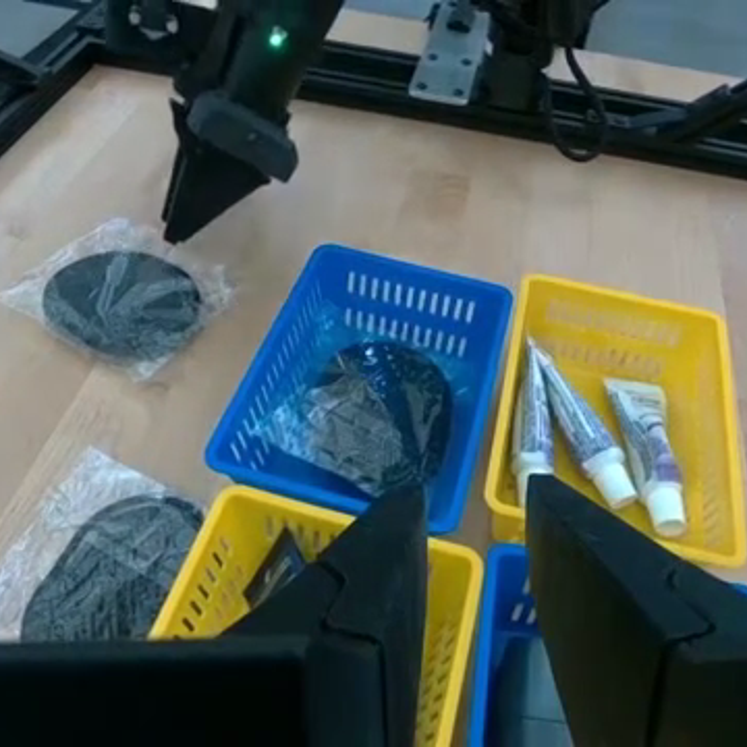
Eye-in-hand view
If the wrist turned the camera toward the yellow tray at (619,335), would it be turning right or left? Answer: Right.
Starting from the centre of the picture, which direction leads away from the yellow tray at (619,335), left or right? Answer: Left.
Tapping the white tube at (638,397) on its right edge sends it which way, toward the centre or away from the centre of the image? Answer: Toward the centre.
If the photo were rotated a quarter turn clockwise, would the white tube at (638,397) end up nearer the bottom or top? Answer: Bottom.
